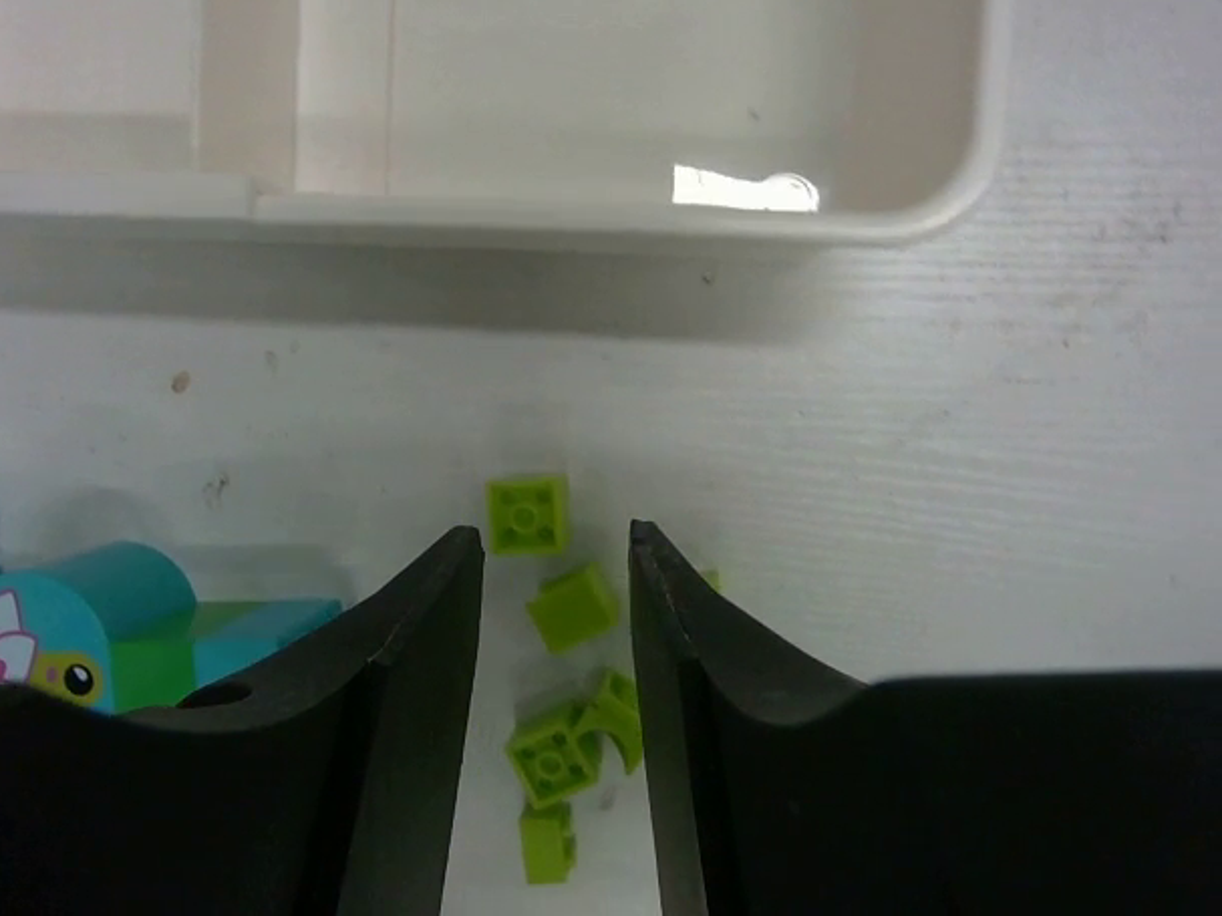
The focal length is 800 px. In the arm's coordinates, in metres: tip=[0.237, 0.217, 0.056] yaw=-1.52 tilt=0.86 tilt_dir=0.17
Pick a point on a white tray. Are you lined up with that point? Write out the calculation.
White tray: at (606, 99)
Going straight down, the gripper lands at: (574, 524)
Offset right in the picture ≈ 0.008 m
Offset up in the picture ≈ 0.094 m
Picture right, in the arm's axes = (cos(yaw), sin(yaw)) = (cos(-1.52), sin(-1.52)) = (0.051, -0.999)
Picture up, in the arm's axes = (-sin(yaw), cos(yaw)) = (0.999, 0.051)
Move = offset right × picture right + offset up × picture up = 0.008 × (0.051, -0.999) + 0.094 × (0.999, 0.051) = (0.094, -0.003) m
Target = tip + move = (0.237, 0.217) + (0.094, -0.003) = (0.331, 0.214) m
Length of the move = √(0.094² + (-0.003)²) = 0.094 m
Lined up (within 0.02 m)? 0.094 ≥ 0.02, so no
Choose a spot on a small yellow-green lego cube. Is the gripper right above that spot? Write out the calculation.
Small yellow-green lego cube: at (530, 504)
Going straight down, the gripper lands at: (574, 524)
Offset right in the picture ≈ -0.010 m
Offset up in the picture ≈ 0.006 m
Picture right, in the arm's axes = (cos(yaw), sin(yaw)) = (cos(-1.52), sin(-1.52)) = (0.051, -0.999)
Picture up, in the arm's axes = (-sin(yaw), cos(yaw)) = (0.999, 0.051)
Move = offset right × picture right + offset up × picture up = -0.010 × (0.051, -0.999) + 0.006 × (0.999, 0.051) = (0.005, 0.010) m
Target = tip + move = (0.237, 0.217) + (0.005, 0.010) = (0.242, 0.227) m
Length of the move = √(0.005² + 0.010²) = 0.011 m
Lined up (within 0.02 m)? 0.011 < 0.02, so yes
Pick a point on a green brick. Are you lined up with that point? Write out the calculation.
Green brick: at (558, 759)
Going straight down, the gripper lands at: (574, 524)
Offset right in the picture ≈ -0.005 m
Offset up in the picture ≈ -0.053 m
Picture right, in the arm's axes = (cos(yaw), sin(yaw)) = (cos(-1.52), sin(-1.52)) = (0.051, -0.999)
Picture up, in the arm's axes = (-sin(yaw), cos(yaw)) = (0.999, 0.051)
Move = offset right × picture right + offset up × picture up = -0.005 × (0.051, -0.999) + (-0.053) × (0.999, 0.051) = (-0.053, 0.002) m
Target = tip + move = (0.237, 0.217) + (-0.053, 0.002) = (0.184, 0.219) m
Length of the move = √((-0.053)² + 0.002²) = 0.053 m
Lined up (within 0.02 m)? 0.053 ≥ 0.02, so no
